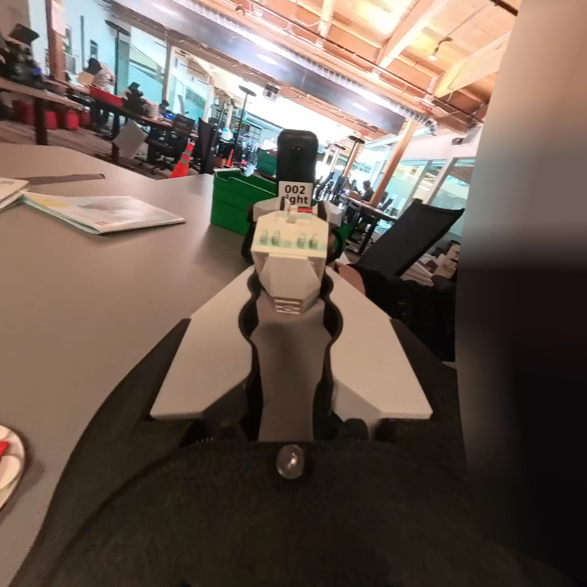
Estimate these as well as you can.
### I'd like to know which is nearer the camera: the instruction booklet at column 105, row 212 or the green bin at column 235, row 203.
The instruction booklet at column 105, row 212 and the green bin at column 235, row 203 differ in depth, and the closer of them is the instruction booklet.

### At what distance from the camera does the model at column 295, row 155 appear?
Measured from the camera, the model at column 295, row 155 is 10.6 inches away.

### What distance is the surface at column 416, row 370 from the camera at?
The surface at column 416, row 370 sits 2.9 inches from the camera.

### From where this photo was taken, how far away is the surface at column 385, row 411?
The surface at column 385, row 411 is at a depth of 2.5 inches.

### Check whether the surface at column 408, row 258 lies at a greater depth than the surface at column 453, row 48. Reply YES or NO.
NO.

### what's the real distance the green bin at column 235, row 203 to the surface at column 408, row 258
Going straight from the green bin at column 235, row 203 to the surface at column 408, row 258 covers 26.6 inches.

